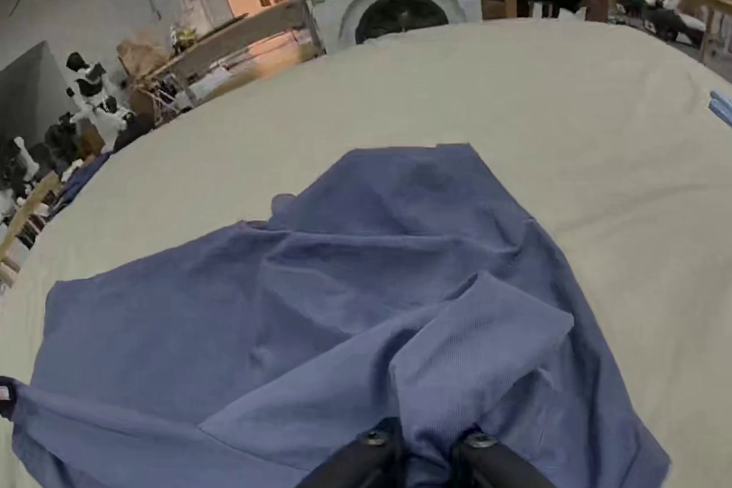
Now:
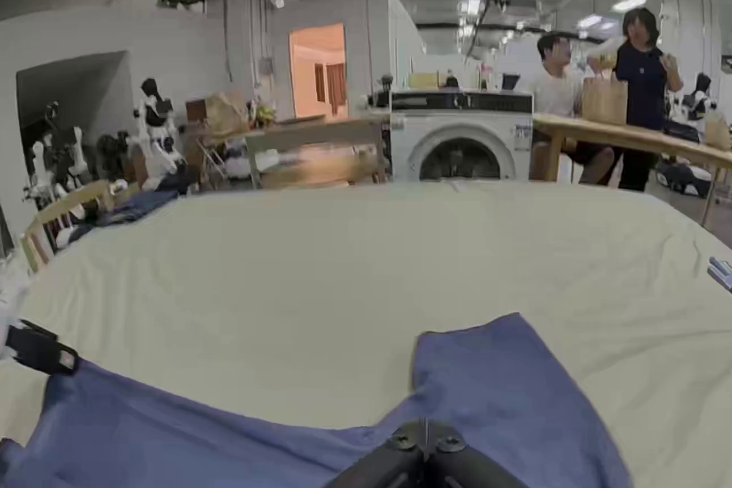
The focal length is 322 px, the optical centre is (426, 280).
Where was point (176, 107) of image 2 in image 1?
[109, 66]
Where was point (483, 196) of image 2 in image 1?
[410, 45]
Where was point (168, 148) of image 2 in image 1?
[113, 108]
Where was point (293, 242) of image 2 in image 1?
[186, 160]
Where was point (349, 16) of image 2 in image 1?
out of view
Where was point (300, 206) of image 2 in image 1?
[207, 117]
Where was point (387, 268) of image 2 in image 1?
[267, 157]
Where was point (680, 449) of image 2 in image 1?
[676, 400]
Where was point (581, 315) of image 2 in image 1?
[515, 166]
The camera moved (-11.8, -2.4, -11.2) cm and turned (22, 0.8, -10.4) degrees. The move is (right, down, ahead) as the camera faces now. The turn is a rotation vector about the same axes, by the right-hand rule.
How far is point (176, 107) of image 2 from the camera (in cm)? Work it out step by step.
In image 1: (109, 66)
Lens distortion: too large to triangulate
Depth by eye: about 356.0 cm
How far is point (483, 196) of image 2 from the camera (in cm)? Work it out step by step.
In image 1: (410, 45)
Lens distortion: too large to triangulate
Depth by eye: about 78.3 cm
